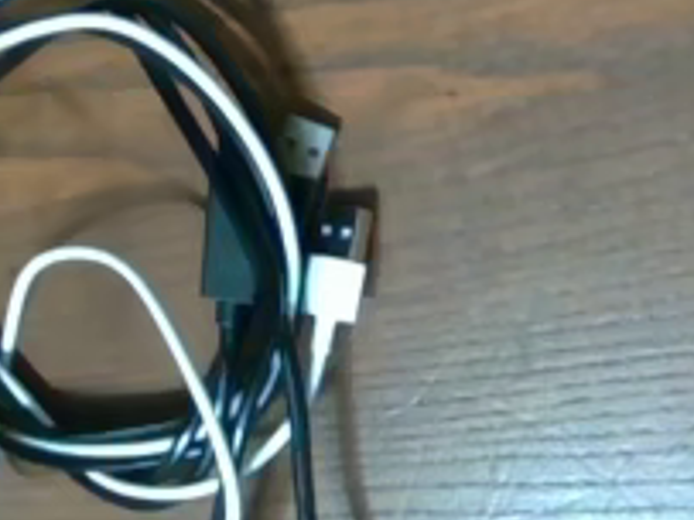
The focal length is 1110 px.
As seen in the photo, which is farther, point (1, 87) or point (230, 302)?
point (1, 87)

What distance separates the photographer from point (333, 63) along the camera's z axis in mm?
255

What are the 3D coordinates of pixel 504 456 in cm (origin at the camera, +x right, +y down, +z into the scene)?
(3.3, 4.3, 24.9)

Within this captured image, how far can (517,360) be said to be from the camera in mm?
245

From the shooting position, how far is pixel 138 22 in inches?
10.26

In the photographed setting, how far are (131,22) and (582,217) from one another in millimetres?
112

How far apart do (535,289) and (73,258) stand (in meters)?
0.123

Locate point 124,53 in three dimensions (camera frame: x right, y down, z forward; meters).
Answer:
(-0.057, -0.053, 0.278)

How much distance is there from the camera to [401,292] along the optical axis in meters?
0.254

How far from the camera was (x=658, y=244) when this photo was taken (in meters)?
0.231

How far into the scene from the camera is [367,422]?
0.857ft

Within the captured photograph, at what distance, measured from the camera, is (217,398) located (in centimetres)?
26.4

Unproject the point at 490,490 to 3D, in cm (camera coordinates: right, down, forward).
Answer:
(3.1, 5.1, 25.1)

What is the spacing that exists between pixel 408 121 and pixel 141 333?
9.0 cm

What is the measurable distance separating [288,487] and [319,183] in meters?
0.075

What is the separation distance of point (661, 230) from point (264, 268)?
0.084 m

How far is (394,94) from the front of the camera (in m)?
0.250

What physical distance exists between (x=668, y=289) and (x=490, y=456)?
53mm

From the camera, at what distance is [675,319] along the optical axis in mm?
232

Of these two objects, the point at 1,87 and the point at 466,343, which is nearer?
the point at 466,343
